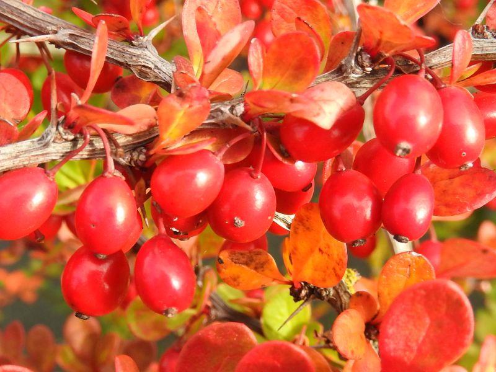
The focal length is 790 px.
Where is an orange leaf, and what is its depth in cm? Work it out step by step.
Position in the image: (315, 250)
Opposite edges: (301, 207), (328, 287)
Size in pixels = √((328 - 301)² + (287 - 207)²) = 84 px
Physical size ≈ 1.1 cm
Depth = focal length × physical size / size in pixels = 790 × 1.1 / 84 = 10.3 cm
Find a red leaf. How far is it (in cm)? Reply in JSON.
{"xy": [97, 59], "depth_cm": 8.6}
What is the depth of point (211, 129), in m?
0.092
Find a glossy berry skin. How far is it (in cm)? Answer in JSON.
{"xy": [408, 116], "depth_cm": 8.2}
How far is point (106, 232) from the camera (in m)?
0.086
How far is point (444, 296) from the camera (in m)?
0.084
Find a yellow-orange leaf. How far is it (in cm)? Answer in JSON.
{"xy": [248, 269], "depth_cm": 10.5}
